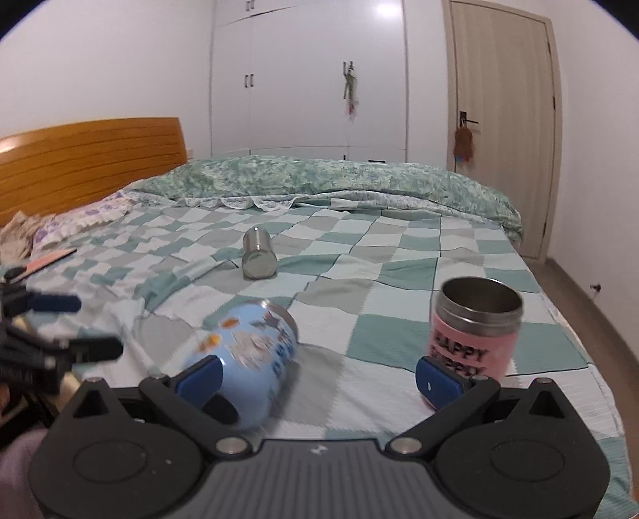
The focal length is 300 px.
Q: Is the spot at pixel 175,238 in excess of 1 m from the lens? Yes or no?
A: no
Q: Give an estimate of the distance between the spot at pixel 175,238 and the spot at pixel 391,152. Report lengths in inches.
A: 69.7
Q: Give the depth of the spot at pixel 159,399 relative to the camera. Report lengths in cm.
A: 7.3
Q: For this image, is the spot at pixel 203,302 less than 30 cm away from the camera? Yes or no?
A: no
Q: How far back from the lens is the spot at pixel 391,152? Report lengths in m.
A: 1.997
